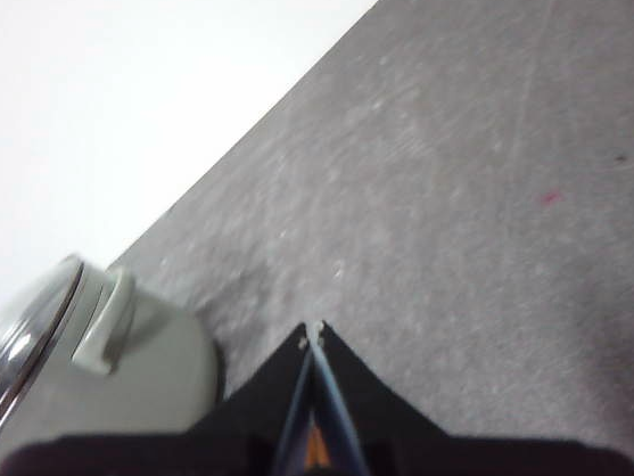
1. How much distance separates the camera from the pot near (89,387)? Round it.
Looks like 31 cm.
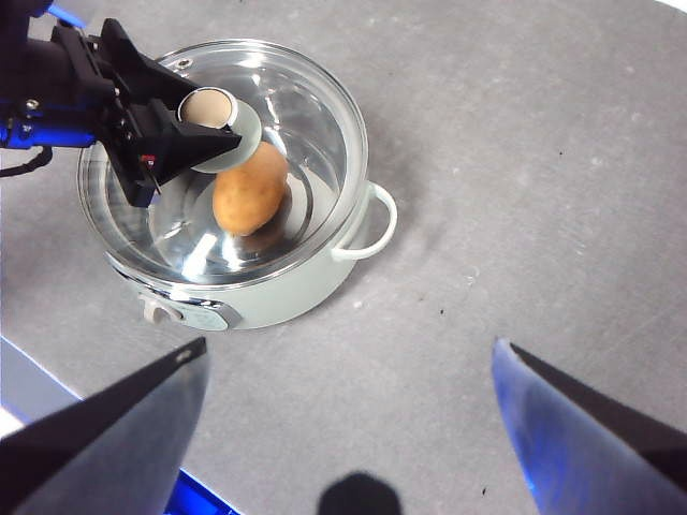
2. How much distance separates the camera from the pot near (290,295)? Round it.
Looks like 41 cm.
